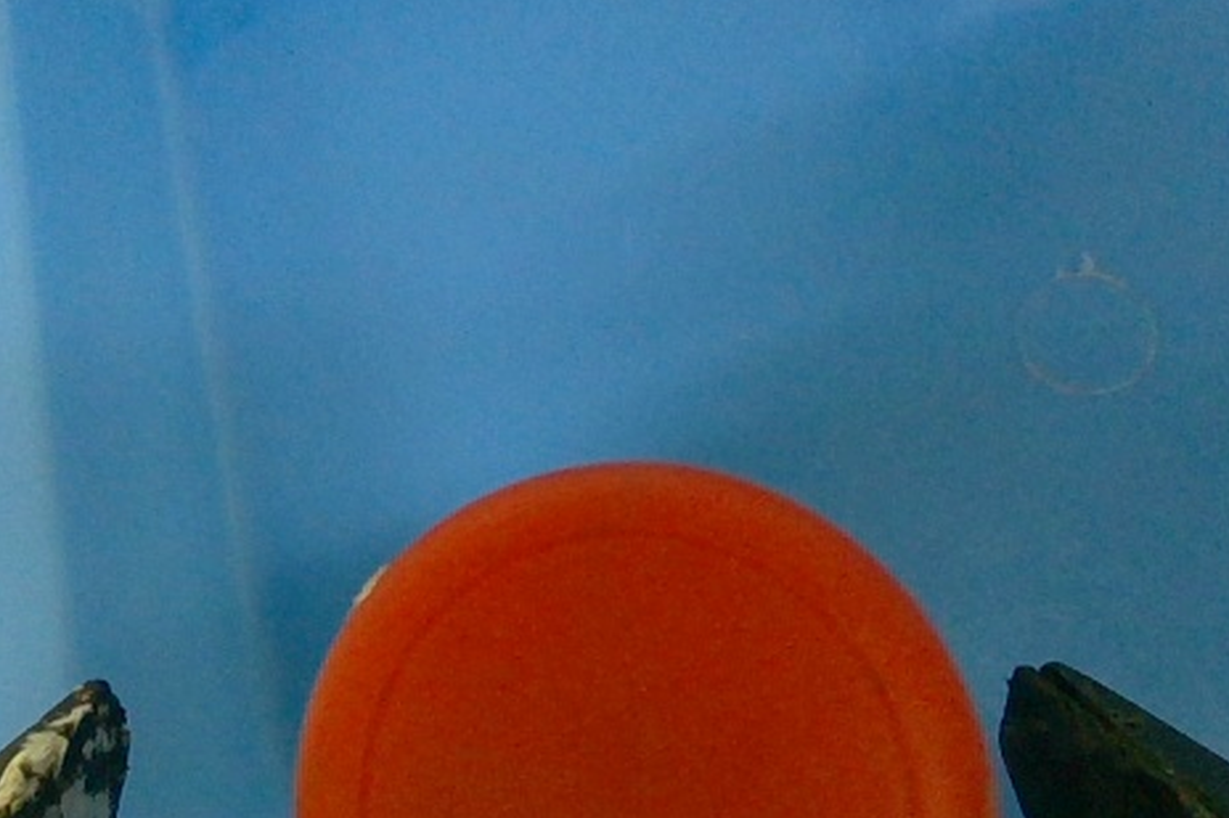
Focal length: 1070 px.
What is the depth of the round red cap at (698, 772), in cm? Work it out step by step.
True size ≈ 3.9 cm
Opposite edges: (300, 772), (991, 772)
Size in pixels = 991 − 300 = 691 px
Distance = focal length × true size / size in pixels = 1070 × 3.9 / 691 = 6.0 cm
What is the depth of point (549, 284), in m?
0.14
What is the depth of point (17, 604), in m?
0.11
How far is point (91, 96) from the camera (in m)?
0.15
